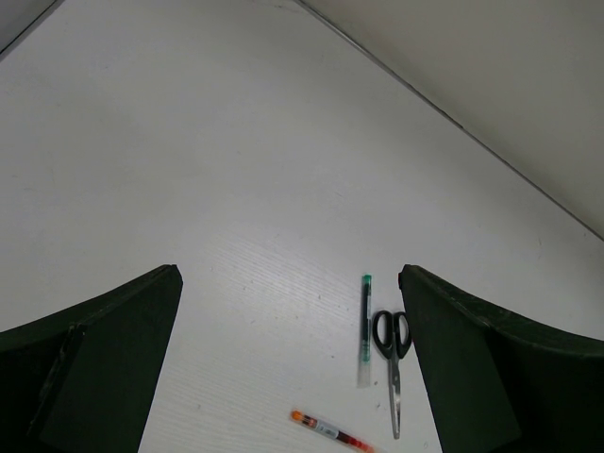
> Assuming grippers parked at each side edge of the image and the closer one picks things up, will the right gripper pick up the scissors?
yes
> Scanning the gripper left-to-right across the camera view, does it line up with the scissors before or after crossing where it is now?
after
